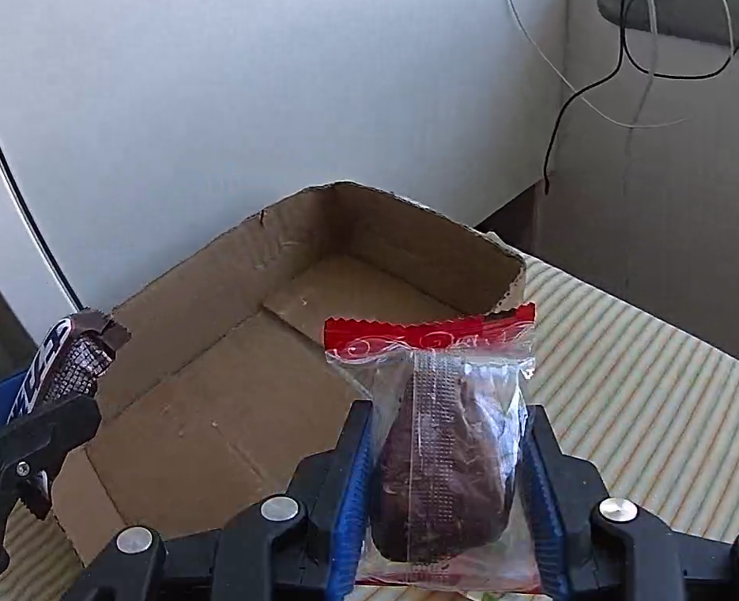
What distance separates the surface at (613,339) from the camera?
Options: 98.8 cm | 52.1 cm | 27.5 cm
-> 27.5 cm
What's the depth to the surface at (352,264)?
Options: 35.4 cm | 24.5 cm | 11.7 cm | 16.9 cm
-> 35.4 cm
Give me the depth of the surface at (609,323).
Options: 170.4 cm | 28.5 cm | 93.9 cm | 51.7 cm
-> 28.5 cm
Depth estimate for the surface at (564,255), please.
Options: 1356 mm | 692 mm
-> 692 mm
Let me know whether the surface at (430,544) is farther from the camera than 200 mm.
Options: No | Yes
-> No
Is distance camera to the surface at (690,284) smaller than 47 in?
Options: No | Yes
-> Yes
